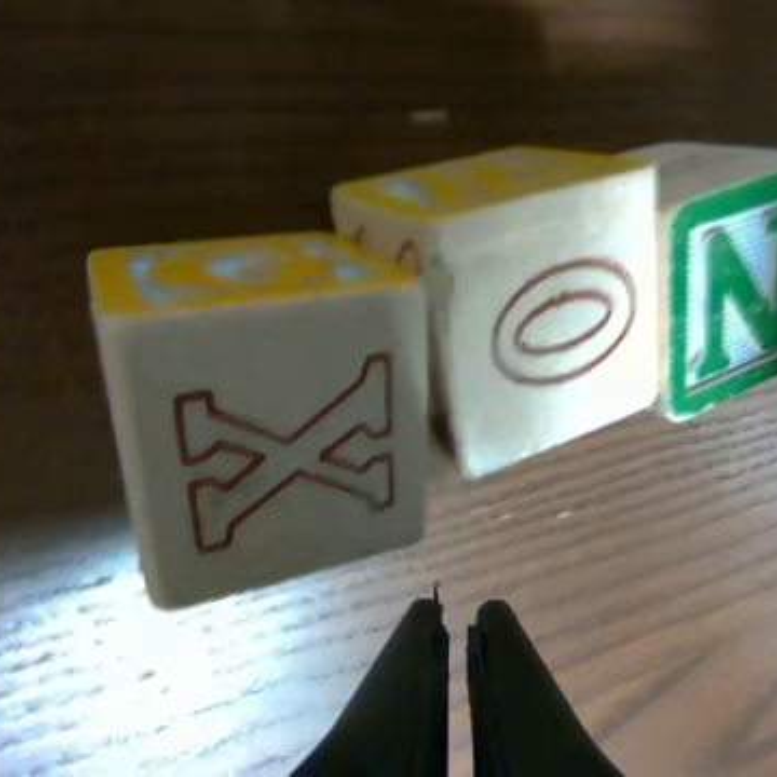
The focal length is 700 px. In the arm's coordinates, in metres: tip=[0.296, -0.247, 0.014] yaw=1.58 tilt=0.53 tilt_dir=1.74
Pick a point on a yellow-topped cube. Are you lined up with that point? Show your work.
Yellow-topped cube: pixel (201, 273)
Going straight down, the gripper lands at: (378, 549)
Gap right in the image ~ -0.025 m
Gap up in the image ~ 0.051 m
Image right, in the arm's axes = (cos(yaw), sin(yaw)) = (cos(1.58), sin(1.58)) = (-0.009, 1.000)
Image up, in the arm's axes = (-sin(yaw), cos(yaw)) = (-1.000, -0.009)
Move = gap right * image right + gap up * image up = -0.025 * (-0.009, 1.000) + 0.051 * (-1.000, -0.009) = (-0.051, -0.025) m
Target = tip + move = (0.296, -0.247) + (-0.051, -0.025) = (0.245, -0.272) m
Distance to move = sqrt((-0.051)**2 + (-0.025)**2) = 0.057 m
Lined up (within 0.02 m)? 0.057 >= 0.02, so no
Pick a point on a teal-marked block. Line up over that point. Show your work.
Teal-marked block: pixel (743, 195)
Going straight down, the gripper lands at: (378, 549)
Gap right in the image ~ 0.037 m
Gap up in the image ~ 0.057 m
Image right, in the arm's axes = (cos(yaw), sin(yaw)) = (cos(1.58), sin(1.58)) = (-0.009, 1.000)
Image up, in the arm's axes = (-sin(yaw), cos(yaw)) = (-1.000, -0.009)
Move = gap right * image right + gap up * image up = 0.037 * (-0.009, 1.000) + 0.057 * (-1.000, -0.009) = (-0.057, 0.036) m
Target = tip + move = (0.296, -0.247) + (-0.057, 0.036) = (0.239, -0.211) m
Distance to move = sqrt((-0.057)**2 + 0.036**2) = 0.067 m
Already lined up (within 0.02 m)? 0.067 >= 0.02, so no
